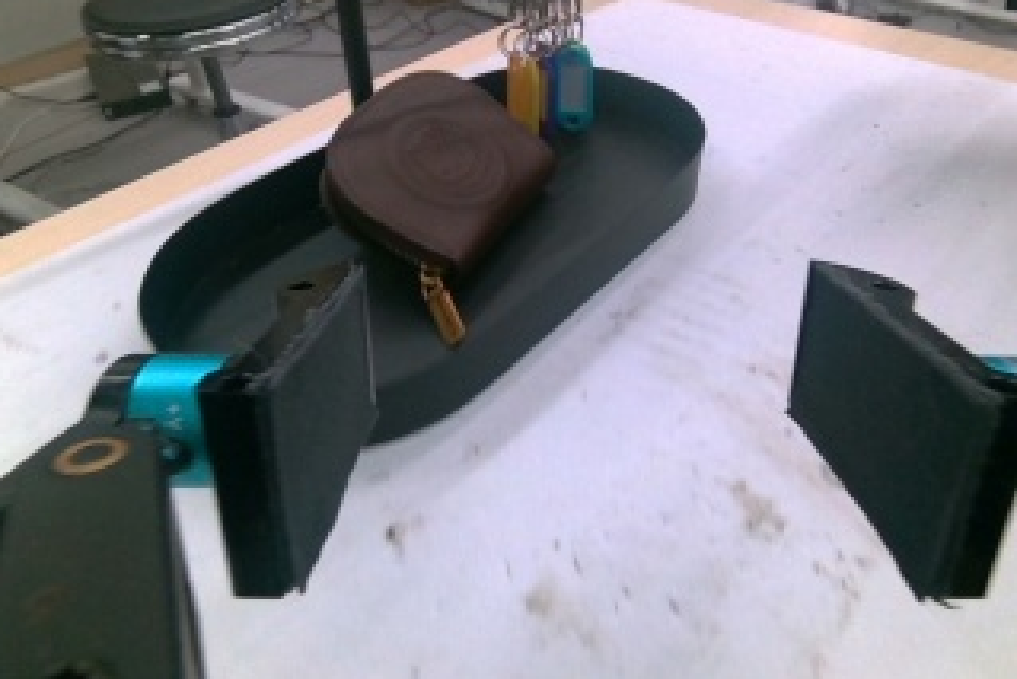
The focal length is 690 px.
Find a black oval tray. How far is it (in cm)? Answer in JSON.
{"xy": [263, 237], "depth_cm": 33.6}
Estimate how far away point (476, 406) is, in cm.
25.9
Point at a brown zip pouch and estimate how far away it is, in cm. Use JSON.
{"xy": [441, 167], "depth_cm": 31.1}
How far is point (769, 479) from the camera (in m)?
0.231
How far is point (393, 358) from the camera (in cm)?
27.8
